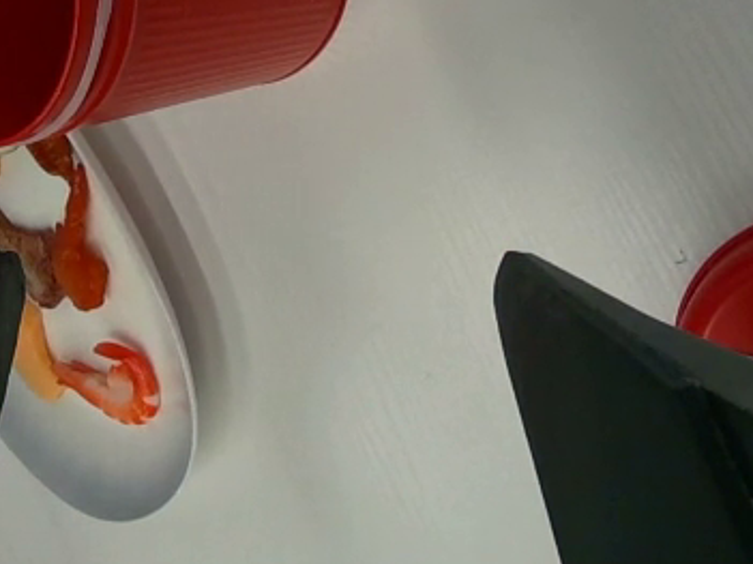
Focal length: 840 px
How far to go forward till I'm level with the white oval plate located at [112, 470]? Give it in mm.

Roughly 88 mm.

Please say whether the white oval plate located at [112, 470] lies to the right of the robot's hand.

no

